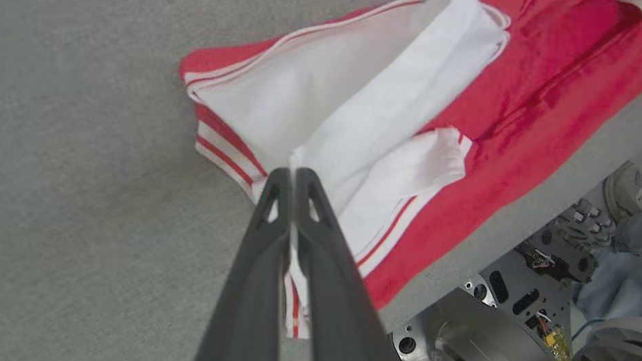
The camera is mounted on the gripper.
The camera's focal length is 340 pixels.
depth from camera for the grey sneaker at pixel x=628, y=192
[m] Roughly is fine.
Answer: 0.83
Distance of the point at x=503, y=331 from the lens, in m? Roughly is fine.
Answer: 0.46
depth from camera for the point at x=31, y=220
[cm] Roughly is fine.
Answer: 18
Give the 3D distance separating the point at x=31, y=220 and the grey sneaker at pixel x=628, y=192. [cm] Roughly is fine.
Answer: 112
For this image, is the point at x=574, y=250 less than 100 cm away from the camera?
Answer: yes
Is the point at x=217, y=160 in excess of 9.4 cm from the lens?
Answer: yes
